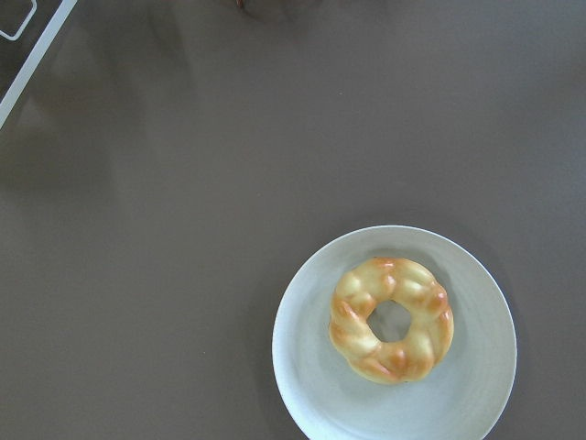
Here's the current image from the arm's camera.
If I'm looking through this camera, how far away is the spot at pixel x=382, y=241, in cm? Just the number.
36.8

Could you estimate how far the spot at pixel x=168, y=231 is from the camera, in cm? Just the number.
38.5

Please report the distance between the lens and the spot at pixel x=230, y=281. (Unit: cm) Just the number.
38.0

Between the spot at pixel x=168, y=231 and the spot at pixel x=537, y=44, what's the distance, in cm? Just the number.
38.6

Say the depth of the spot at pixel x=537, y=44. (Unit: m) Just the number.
0.402

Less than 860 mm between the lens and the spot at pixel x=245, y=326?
Yes

